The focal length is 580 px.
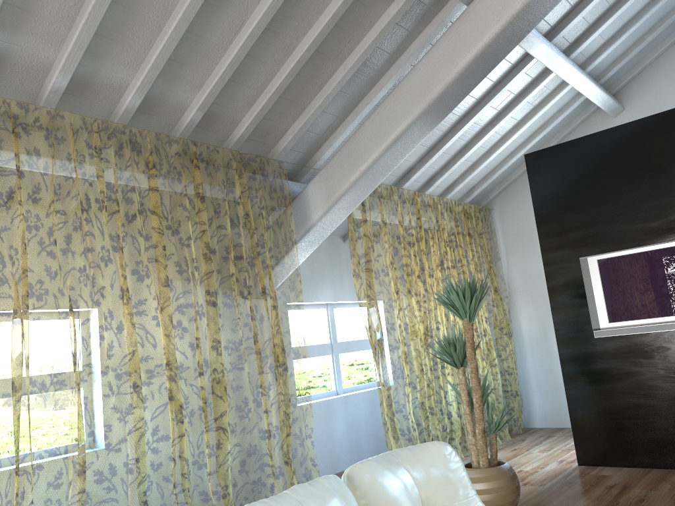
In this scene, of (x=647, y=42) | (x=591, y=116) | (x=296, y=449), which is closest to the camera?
(x=647, y=42)

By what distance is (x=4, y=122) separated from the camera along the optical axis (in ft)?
26.3

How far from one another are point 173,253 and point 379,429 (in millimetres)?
4453

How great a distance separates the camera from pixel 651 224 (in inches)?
173

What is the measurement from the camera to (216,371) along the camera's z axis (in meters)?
12.1

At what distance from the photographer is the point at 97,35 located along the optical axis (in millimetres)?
3027

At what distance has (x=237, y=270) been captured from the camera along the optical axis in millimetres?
9144

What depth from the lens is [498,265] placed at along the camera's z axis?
1413 centimetres

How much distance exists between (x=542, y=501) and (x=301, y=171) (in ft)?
9.85

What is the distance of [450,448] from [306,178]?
3202 mm

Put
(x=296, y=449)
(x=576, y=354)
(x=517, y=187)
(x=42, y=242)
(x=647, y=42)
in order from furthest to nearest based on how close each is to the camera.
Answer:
(x=296, y=449) > (x=42, y=242) > (x=517, y=187) > (x=647, y=42) > (x=576, y=354)

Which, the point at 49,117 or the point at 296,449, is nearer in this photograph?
the point at 49,117

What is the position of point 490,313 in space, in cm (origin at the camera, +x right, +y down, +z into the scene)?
(353, 139, 1345)

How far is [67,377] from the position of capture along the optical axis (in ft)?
25.8

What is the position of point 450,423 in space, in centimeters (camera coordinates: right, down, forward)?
(227, 344, 1174)

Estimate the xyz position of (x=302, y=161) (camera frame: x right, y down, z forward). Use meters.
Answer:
(-0.29, -0.74, 4.75)

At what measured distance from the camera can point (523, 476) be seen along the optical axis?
14.9 ft

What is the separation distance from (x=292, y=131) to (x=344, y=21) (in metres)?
0.91

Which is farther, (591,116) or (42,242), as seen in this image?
(42,242)

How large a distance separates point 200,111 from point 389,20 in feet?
4.46

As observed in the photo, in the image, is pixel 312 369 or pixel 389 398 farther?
pixel 389 398

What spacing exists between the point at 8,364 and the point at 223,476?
4805mm

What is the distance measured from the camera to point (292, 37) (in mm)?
3627
